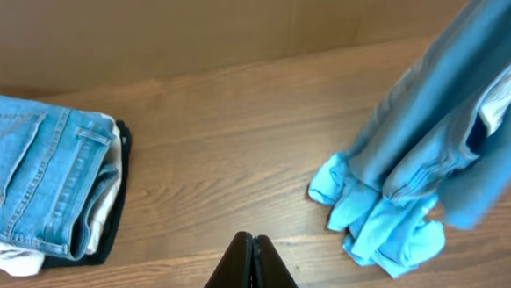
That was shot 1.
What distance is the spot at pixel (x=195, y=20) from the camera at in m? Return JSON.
{"answer_m": 0.496}

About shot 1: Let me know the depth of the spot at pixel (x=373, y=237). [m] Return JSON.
{"answer_m": 0.432}

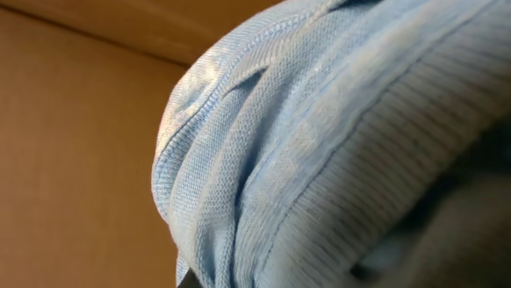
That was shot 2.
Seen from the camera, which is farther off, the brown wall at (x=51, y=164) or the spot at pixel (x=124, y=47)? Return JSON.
{"answer": "spot at pixel (x=124, y=47)"}

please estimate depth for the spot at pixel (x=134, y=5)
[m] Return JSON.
{"answer_m": 0.230}

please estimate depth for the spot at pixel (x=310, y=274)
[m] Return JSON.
{"answer_m": 0.054}

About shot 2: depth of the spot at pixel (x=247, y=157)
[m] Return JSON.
{"answer_m": 0.067}

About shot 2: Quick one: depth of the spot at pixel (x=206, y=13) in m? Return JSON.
{"answer_m": 0.237}

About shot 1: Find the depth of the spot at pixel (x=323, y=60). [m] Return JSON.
{"answer_m": 0.621}

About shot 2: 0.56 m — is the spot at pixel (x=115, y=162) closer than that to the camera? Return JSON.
{"answer": true}

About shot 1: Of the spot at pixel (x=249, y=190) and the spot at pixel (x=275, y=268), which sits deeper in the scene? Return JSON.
{"answer": "spot at pixel (x=249, y=190)"}

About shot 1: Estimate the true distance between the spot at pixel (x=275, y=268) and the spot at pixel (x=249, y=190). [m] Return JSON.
{"answer_m": 0.445}

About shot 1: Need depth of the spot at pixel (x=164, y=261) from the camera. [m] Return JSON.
{"answer_m": 0.465}

